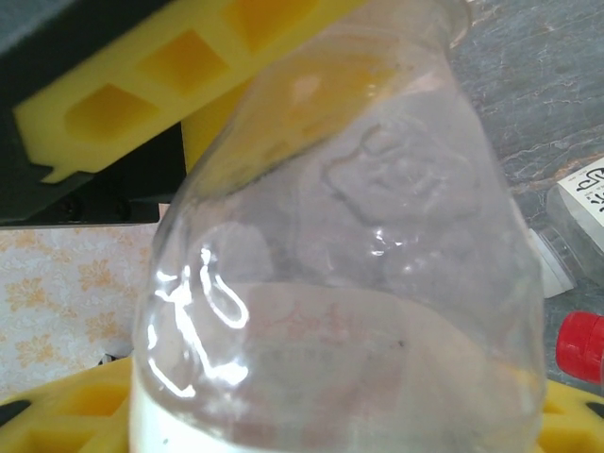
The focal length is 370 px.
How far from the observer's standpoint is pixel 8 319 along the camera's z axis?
545 millimetres

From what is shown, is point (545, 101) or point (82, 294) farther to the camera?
point (82, 294)

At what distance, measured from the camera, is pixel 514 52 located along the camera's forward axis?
15.07 inches

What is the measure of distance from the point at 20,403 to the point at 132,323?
64.8 centimetres

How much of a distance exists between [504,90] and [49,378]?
29.80 inches

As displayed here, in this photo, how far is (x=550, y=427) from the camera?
58mm

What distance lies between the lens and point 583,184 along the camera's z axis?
0.684 feet

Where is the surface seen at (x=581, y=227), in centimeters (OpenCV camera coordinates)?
(14.9, 0.2, 19.7)

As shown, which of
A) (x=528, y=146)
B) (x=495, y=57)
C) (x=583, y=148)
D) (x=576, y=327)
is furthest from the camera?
(x=495, y=57)

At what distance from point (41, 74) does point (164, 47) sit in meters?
0.011

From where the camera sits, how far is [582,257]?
0.195 metres

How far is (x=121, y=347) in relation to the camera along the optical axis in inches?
25.23

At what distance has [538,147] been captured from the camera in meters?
0.299

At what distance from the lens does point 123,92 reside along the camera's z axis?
0.042 m

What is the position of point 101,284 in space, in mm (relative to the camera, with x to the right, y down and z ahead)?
(-337, 101, 604)

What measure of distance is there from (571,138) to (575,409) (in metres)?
0.292

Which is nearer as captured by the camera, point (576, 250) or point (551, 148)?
point (576, 250)
